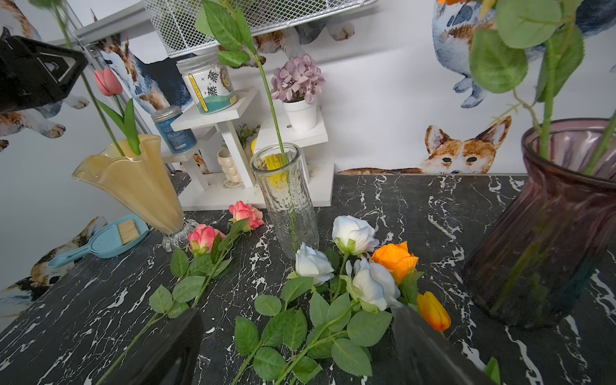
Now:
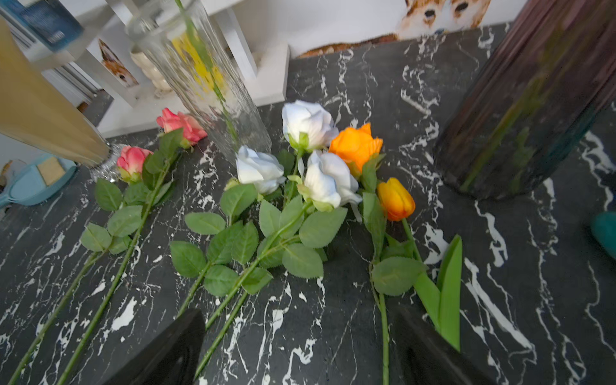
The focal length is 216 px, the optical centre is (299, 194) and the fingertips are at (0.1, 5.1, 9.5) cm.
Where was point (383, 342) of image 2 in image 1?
out of view
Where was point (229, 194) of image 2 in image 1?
[291, 283]
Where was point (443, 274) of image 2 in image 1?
out of view
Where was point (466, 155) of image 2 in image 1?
[493, 282]
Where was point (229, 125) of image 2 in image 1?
[293, 225]
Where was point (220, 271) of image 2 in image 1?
[270, 354]
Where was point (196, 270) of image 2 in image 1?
[249, 349]
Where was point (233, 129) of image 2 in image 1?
[295, 228]
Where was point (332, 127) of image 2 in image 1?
[375, 238]
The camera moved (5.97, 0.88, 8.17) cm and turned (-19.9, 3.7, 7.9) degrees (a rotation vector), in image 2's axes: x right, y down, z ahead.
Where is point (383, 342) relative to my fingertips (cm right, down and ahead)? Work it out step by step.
Match in image 1: out of view, so can't triangulate
Estimated depth ≈ 20.4 cm
Right of the camera ≈ 8.0 cm
Down from the camera ≈ 13.0 cm
From the fingertips = (right, down, depth) - fingertips = (8.0, 13.0, 20.4) - (0.1, 5.1, 9.5) = (7.9, 7.9, 10.9) cm
Between the fingers? no
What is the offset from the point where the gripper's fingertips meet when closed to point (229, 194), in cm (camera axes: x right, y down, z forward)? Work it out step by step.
Match in image 1: (291, 283)
Lens distortion: small
Corrected for the turn = (291, 283) rotated by (19.9, -3.7, -7.9) degrees = (284, 205)
Disparity in x = 284 - 229 = 55 px
Pixels from centre = 284 - 299 = -15 px
Depth = (focal length × move right - pixels from centre × move ahead) / disparity = (216 × 5.97 - (-15) × 8.17) / 55 = (1289.52 - (-122.55)) / 55 = 1412.07 / 55 = 25.7 cm
Right of the camera = (x - centre x) × depth / focal length = (229 - 299) × 25.7 / 216 = -8.3 cm
Down from the camera = (y - centre y) × depth / focal length = (194 - 194) × 25.7 / 216 = 0.0 cm
From the fingertips = (right, down, depth) - fingertips = (-8.3, 0.0, 25.7) - (0.1, 5.1, 9.5) = (-8.4, -5.1, 16.2) cm
Between the fingers? no
